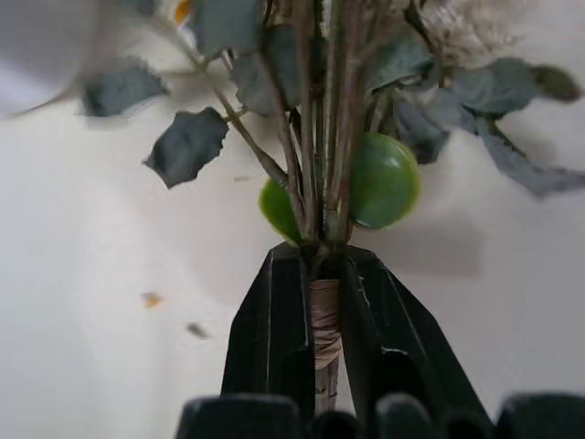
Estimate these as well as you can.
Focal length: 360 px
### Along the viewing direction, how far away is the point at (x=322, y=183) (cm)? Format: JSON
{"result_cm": 8.9}

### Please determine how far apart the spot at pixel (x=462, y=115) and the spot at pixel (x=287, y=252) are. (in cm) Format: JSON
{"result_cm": 6.5}

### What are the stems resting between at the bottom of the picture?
Two black gripper fingers

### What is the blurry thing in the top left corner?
A pale, rounded object, partly out of view

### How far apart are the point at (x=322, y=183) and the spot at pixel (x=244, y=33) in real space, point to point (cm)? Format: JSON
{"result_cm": 4.2}

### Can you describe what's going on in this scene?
A black two-fingered gripper is positioned around the wrapped stems of a bunch of dried-looking foliage. The bunch has dusty green leaves and two shiny green round pieces near the stems. It is seen against a pale surface with a few small bits scattered on it.

